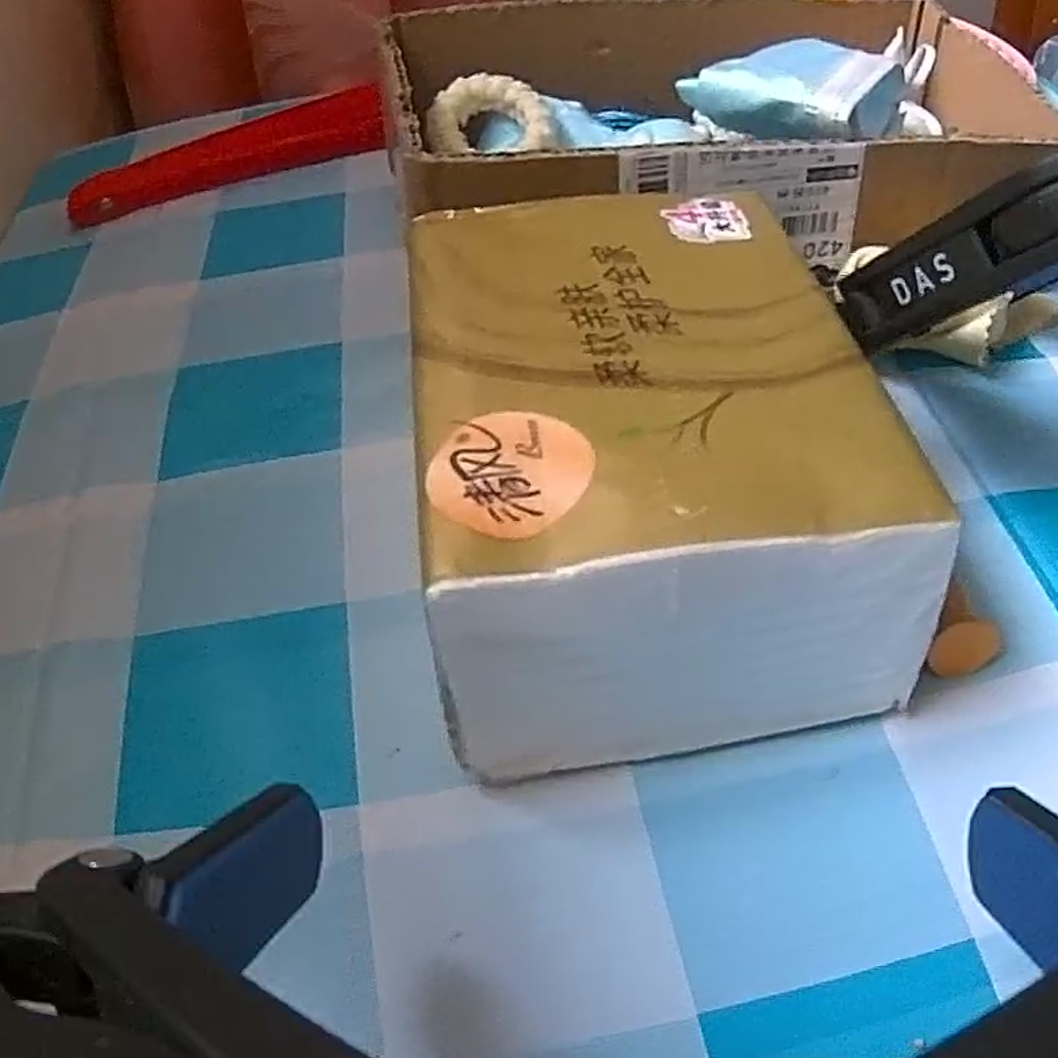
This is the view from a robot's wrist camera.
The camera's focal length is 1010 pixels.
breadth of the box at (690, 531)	9 cm.
